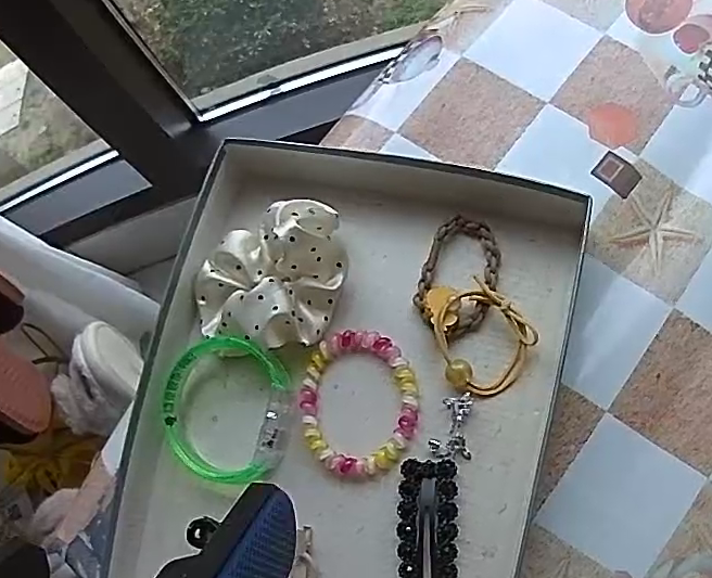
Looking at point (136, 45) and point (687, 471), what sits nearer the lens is point (687, 471).
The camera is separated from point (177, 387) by 35.9 centimeters.
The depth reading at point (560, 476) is 31.1 centimeters.
